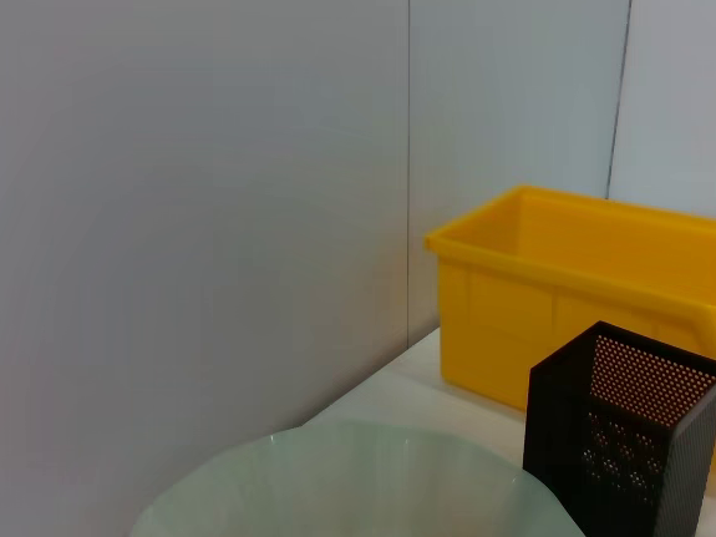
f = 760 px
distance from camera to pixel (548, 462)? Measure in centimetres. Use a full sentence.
The range from the camera to pixel (548, 462) is 38.1cm.
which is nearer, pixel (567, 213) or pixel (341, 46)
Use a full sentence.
Measured from the camera, the closer of pixel (567, 213) and pixel (341, 46) is pixel (341, 46).
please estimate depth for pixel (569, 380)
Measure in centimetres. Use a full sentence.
From the lens, pixel (569, 380) is about 40.9cm away.
